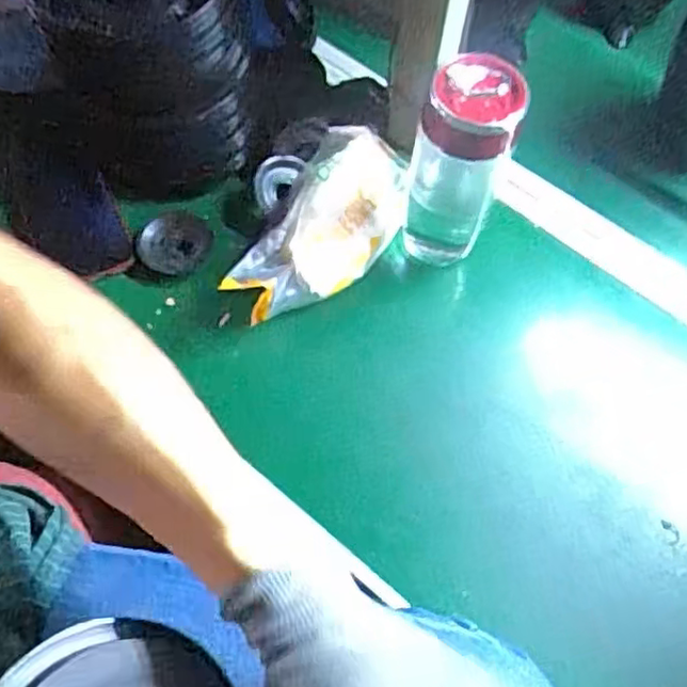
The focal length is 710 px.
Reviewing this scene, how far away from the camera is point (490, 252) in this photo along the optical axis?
61.8cm

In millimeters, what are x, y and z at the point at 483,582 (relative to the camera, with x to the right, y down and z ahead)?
(106, 181, 538)

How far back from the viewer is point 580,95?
0.777 m

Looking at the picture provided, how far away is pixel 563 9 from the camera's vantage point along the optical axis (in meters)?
0.764

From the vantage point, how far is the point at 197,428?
0.330 metres

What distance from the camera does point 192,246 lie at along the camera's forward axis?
0.594m

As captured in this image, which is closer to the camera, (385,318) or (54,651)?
(54,651)

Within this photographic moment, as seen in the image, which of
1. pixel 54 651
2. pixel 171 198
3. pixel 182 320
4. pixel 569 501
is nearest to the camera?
pixel 54 651

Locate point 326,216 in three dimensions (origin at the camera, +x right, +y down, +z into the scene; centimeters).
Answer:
(-1.3, -10.1, 56.5)

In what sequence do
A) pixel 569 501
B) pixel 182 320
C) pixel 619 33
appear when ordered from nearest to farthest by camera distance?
pixel 569 501 → pixel 182 320 → pixel 619 33

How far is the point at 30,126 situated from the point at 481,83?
1.268ft

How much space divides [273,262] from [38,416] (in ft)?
0.875

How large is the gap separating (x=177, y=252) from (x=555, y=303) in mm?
337

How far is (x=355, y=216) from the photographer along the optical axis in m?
0.586

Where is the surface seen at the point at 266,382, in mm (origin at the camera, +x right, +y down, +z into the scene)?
(-62, 31, 565)

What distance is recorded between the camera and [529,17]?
0.771m

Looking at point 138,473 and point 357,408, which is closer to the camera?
point 138,473

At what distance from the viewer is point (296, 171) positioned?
24.46 inches

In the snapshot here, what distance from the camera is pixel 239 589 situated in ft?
0.957

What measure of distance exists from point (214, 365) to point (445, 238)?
219mm

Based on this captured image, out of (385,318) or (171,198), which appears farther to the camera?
(171,198)

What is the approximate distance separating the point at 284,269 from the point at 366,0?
331 millimetres

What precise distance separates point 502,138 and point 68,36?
0.371 m
